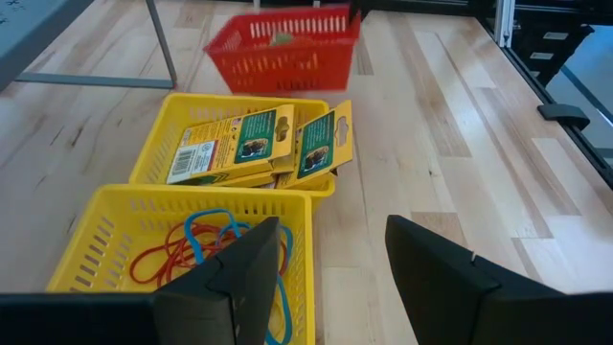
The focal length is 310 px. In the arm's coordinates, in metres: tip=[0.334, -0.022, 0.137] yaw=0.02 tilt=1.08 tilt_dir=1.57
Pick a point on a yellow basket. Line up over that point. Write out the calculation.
Yellow basket: at (132, 212)
Spot straight below the gripper: (319, 313)
Gap right in the image ≈ -0.140 m
Gap up in the image ≈ 0.076 m
Image right, in the arm's axes = (cos(yaw), sin(yaw)) = (cos(0.02), sin(0.02)) = (1.000, 0.020)
Image up, in the arm's axes = (-sin(yaw), cos(yaw)) = (-0.020, 1.000)
Move = gap right × image right + gap up × image up = -0.140 × (1.000, 0.020) + 0.076 × (-0.020, 1.000) = (-0.142, 0.073) m
Target = tip + move = (0.334, -0.022) + (-0.142, 0.073) = (0.192, 0.051) m
Length of the move = √((-0.142)² + 0.073²) = 0.160 m
Lined up before the move (within 0.02 m)? 0.160 ≥ 0.02, so no
